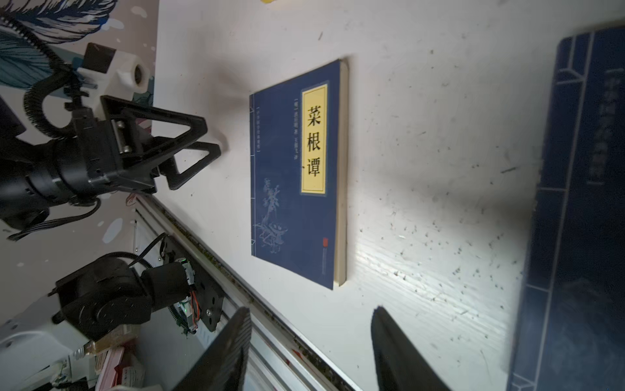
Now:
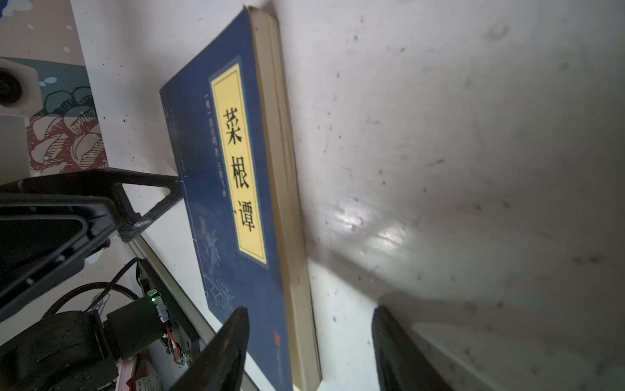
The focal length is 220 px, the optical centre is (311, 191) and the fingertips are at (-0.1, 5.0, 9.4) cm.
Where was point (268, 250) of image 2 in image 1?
[328, 184]
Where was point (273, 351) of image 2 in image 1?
[320, 250]
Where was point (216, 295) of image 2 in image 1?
[265, 237]
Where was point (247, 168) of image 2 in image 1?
[321, 138]
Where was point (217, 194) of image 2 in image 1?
[289, 158]
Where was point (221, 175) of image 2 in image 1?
[296, 145]
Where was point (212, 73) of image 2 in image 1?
[304, 87]
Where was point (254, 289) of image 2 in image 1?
[309, 215]
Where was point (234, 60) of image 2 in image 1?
[324, 82]
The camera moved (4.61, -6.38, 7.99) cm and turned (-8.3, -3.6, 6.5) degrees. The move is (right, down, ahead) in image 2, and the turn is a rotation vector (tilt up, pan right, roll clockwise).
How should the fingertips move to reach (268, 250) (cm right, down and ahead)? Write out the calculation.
Match in image 1: (328, 184)
Lens distortion: small
With the camera's turn undone = (328, 184) rotated by (8.3, 3.6, -6.5) degrees = (340, 149)
Disparity in y = 149 - 250 = -101 px
Pixels from centre = 149 - 191 = -42 px
Depth = (focal length * move down - pixels from centre * move ahead) / disparity = (220 * (-6.38) - (-42) * 7.99) / (-101) = (-1403.6 - (-335.58)) / (-101) = -1068.02 / (-101) = 10.6 cm
Right of the camera ≈ -2.1 cm
Down from the camera ≈ 2.6 cm
From the fingertips = (right, down, depth) - fingertips = (-2.1, 2.6, 10.6) - (-0.1, 5.0, 9.4) = (-2.0, -2.4, 1.2) cm
Between the fingers? no
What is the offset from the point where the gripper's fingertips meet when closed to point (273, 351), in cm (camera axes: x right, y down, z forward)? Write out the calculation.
Match in image 1: (320, 250)
Lens distortion: small
With the camera's turn undone = (320, 250) rotated by (8.3, 3.6, -6.5) degrees = (338, 215)
Disparity in y = 215 - 351 = -136 px
Pixels from centre = 215 - 191 = 24 px
Depth = (focal length * move down - pixels from centre * move ahead) / disparity = (220 * (-6.38) - 24 * 7.99) / (-136) = (-1403.6 - 191.76) / (-136) = -1595.36 / (-136) = 11.7 cm
Right of the camera ≈ -2.1 cm
Down from the camera ≈ 8.0 cm
From the fingertips = (right, down, depth) - fingertips = (-2.1, 8.0, 11.7) - (-0.1, 5.0, 9.4) = (-2.0, 3.0, 2.3) cm
Between the fingers? no
